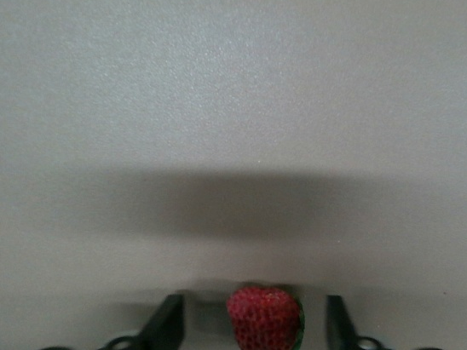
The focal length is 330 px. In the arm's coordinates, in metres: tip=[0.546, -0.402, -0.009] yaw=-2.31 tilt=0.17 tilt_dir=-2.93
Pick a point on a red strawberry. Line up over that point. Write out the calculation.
Red strawberry: pixel (266, 315)
Where the gripper would land: (254, 309)
Error right in the picture ≈ 0.004 m
Error up in the picture ≈ 0.009 m
Picture right, in the arm's axes = (cos(yaw), sin(yaw)) = (cos(-2.31), sin(-2.31)) = (-0.674, -0.739)
Picture up, in the arm's axes = (-sin(yaw), cos(yaw)) = (0.739, -0.674)
Move = error right · picture right + error up · picture up = 0.004 · (-0.674, -0.739) + 0.009 · (0.739, -0.674) = (0.004, -0.009) m
Goal = tip + move = (0.546, -0.402) + (0.004, -0.009) = (0.550, -0.411) m
Length of the move = √(0.004² + (-0.009)²) = 0.010 m
Lined up already (within 0.02 m)? 0.010 < 0.02, so yes
